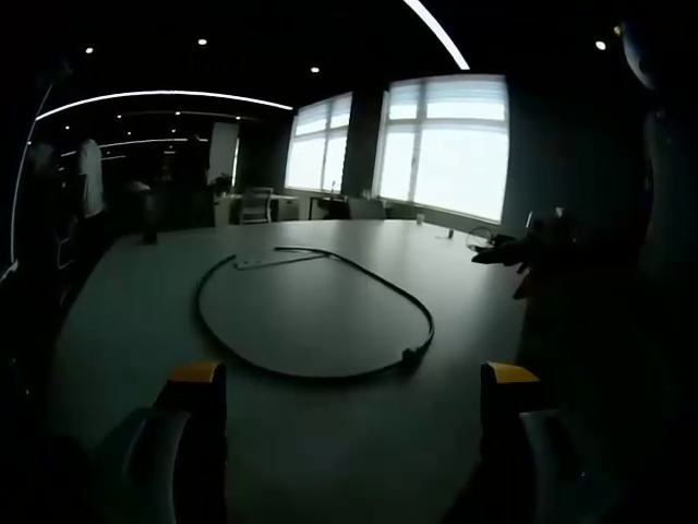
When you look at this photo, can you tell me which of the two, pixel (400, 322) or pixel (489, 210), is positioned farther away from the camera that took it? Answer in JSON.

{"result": "pixel (489, 210)"}

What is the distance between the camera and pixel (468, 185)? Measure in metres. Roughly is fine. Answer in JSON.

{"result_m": 2.3}

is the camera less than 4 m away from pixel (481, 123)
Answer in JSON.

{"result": true}

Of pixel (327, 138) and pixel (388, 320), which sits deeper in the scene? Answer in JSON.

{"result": "pixel (327, 138)"}

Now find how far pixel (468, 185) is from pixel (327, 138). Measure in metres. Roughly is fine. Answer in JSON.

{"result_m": 2.9}

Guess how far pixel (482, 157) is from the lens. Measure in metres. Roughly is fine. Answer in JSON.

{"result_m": 2.1}

